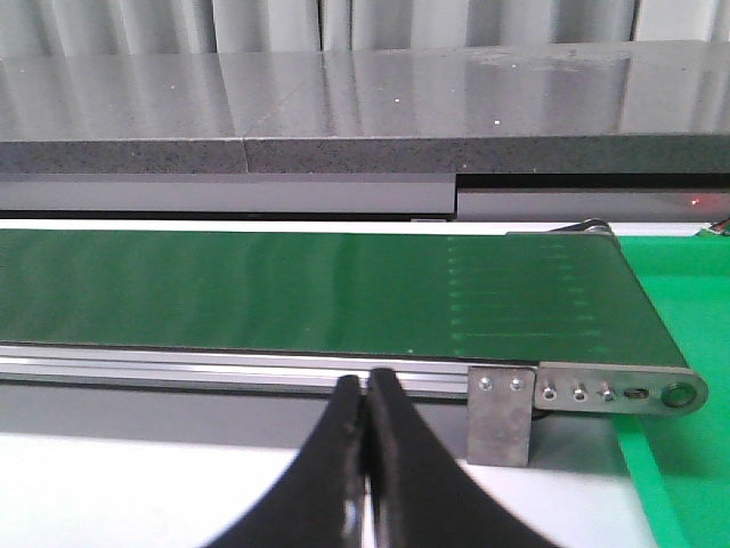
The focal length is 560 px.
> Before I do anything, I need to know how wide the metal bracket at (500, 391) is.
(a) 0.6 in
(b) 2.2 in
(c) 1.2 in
(c) 1.2 in
